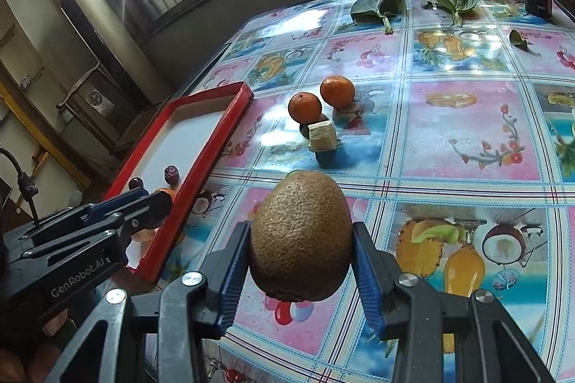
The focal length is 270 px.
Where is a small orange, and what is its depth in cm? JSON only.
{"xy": [336, 88], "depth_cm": 26.7}
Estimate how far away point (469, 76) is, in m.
0.237
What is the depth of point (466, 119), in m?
0.208
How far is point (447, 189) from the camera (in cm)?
17.8
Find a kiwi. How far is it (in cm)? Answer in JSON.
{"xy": [300, 259], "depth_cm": 9.3}
